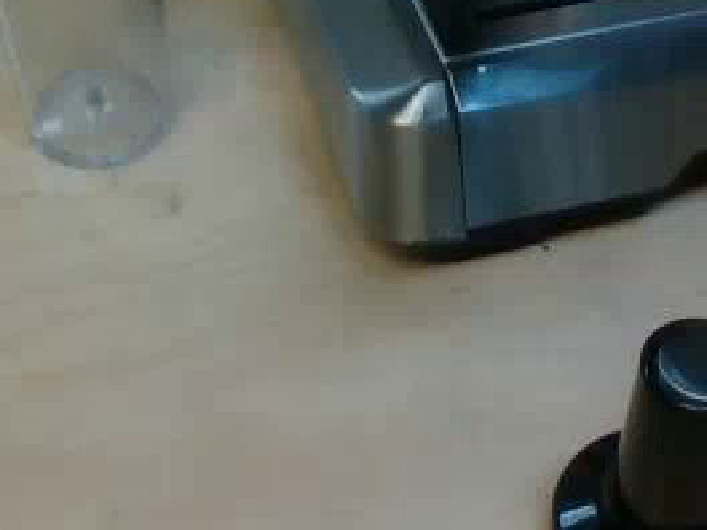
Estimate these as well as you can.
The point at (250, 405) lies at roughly 39.7 centimeters from the camera.
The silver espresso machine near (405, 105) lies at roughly 39.2 centimeters from the camera.
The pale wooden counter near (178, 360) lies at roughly 40.5 centimeters from the camera.
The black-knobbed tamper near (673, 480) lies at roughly 33.5 centimeters from the camera.
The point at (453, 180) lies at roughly 40.1 centimeters from the camera.
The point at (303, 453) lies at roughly 38.7 centimeters from the camera.
